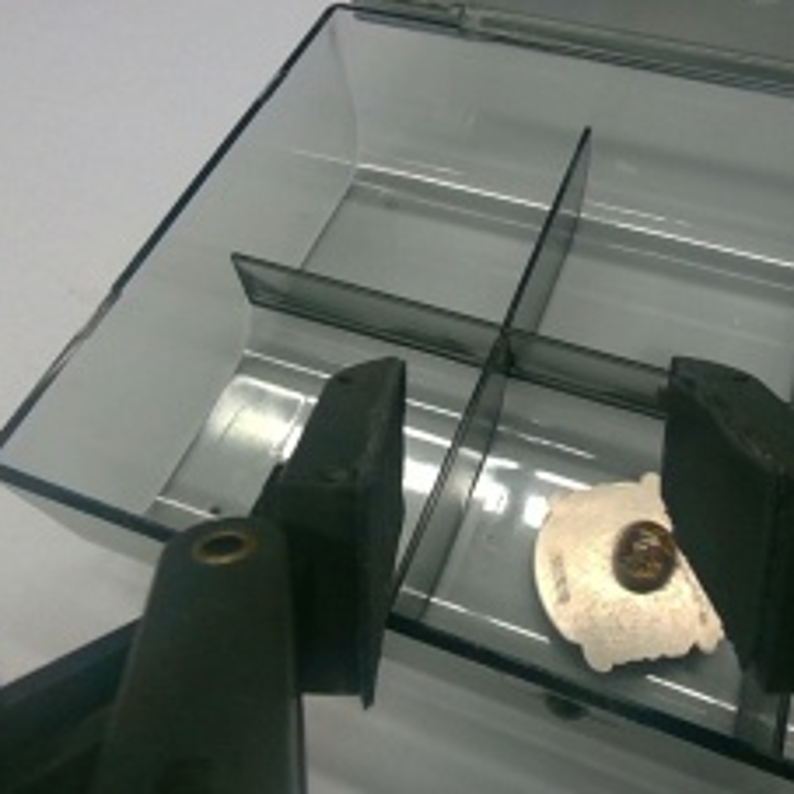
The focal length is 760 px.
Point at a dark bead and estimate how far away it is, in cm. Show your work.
Position in the image: (652, 554)
Edges: (645, 522), (645, 592)
Apparent span = 592 - 522 = 70 px
True span: about 1.3 cm
Depth = focal length * true span / apparent span = 760 * 1.3 / 70 = 14.1 cm
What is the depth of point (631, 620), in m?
0.14
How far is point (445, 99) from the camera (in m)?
0.19
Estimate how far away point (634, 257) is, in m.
0.18
